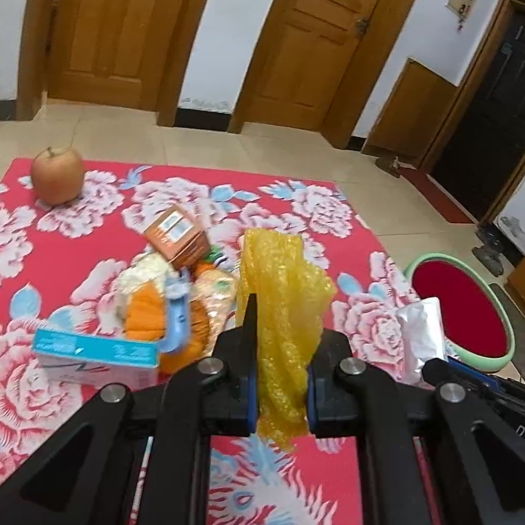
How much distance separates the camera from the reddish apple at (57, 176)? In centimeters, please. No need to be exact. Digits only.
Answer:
28
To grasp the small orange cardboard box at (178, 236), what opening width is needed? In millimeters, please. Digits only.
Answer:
57
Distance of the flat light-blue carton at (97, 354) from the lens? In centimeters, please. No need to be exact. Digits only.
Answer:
17
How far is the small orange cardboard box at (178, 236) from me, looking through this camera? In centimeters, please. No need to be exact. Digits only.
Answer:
27
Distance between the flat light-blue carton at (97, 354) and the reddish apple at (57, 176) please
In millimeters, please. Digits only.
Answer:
220
